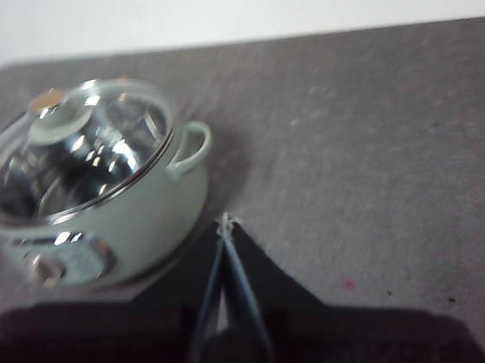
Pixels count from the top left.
The gripper is lined up with the knob @ (x=46, y=269) once it moves 176 mm left and 171 mm down.
Counting only the direction the gripper points, the knob @ (x=46, y=269) is ahead of the jaw tips by 200 mm.
To center on the lid @ (x=39, y=152), the arm must translate left.
